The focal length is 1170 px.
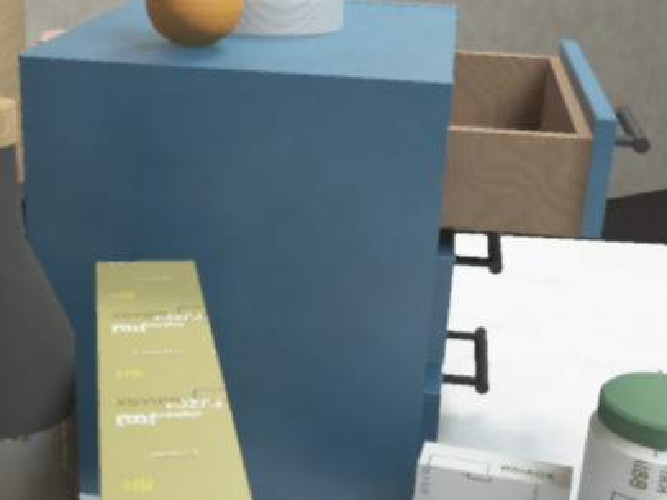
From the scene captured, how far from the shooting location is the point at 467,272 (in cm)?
122.6

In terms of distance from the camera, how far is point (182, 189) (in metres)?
0.695

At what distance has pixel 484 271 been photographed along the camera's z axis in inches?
48.56

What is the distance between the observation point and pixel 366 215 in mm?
689

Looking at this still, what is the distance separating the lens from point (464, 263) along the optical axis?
2.684 ft

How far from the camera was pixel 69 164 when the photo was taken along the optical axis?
0.698m

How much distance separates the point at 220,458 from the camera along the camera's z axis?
17.72 inches

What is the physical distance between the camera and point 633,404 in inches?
24.78

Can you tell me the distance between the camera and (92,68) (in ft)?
2.222
